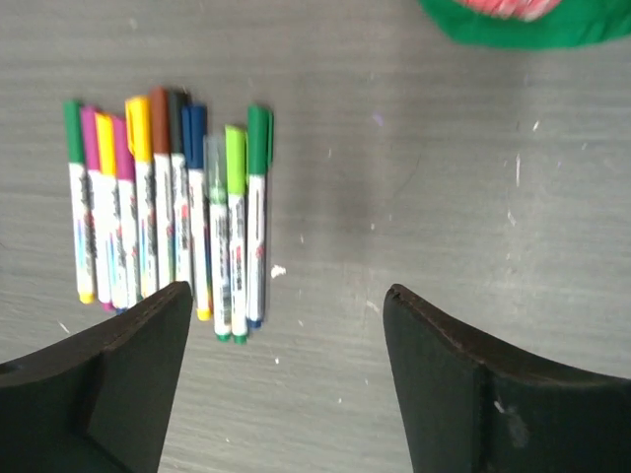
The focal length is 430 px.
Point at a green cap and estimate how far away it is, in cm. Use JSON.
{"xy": [261, 118], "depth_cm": 25.6}
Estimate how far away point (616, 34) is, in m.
0.204
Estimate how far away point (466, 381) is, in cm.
7.8
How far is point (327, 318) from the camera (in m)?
0.277
